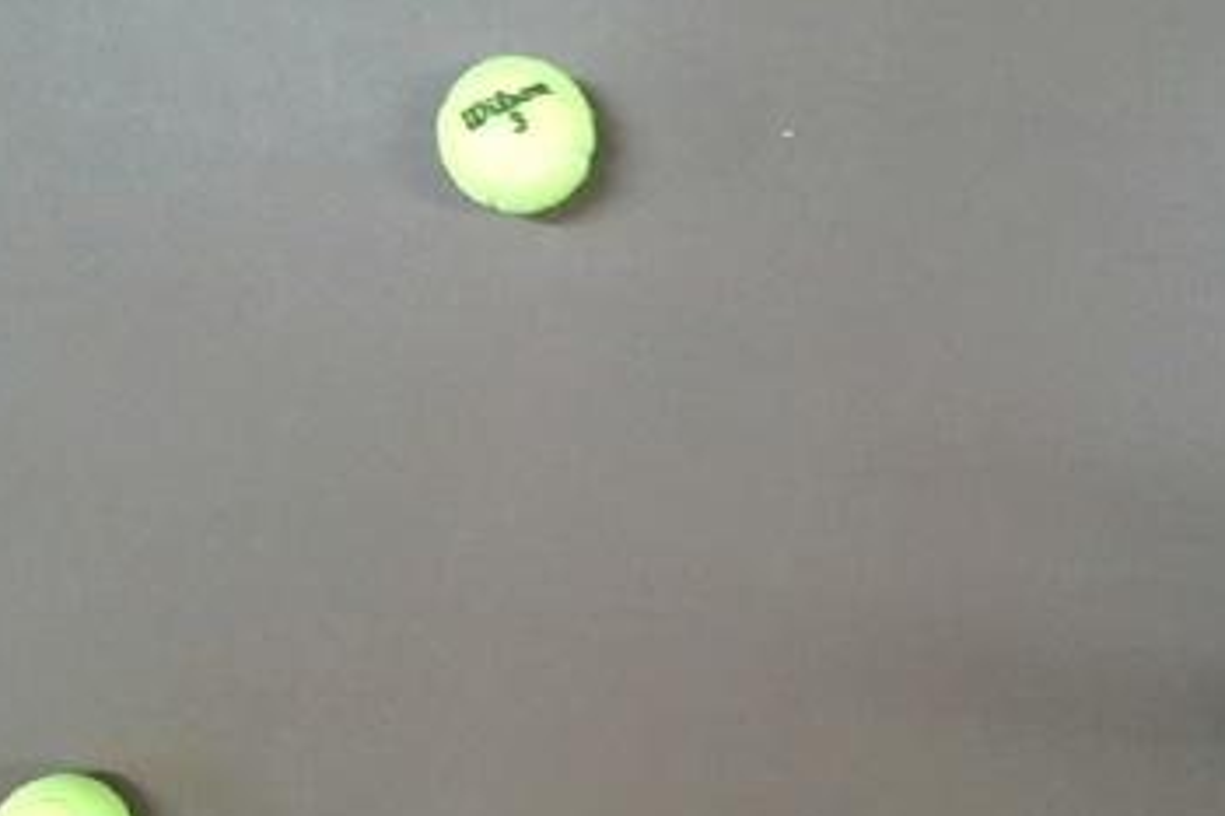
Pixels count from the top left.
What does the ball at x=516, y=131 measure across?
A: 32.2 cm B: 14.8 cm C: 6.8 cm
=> C: 6.8 cm
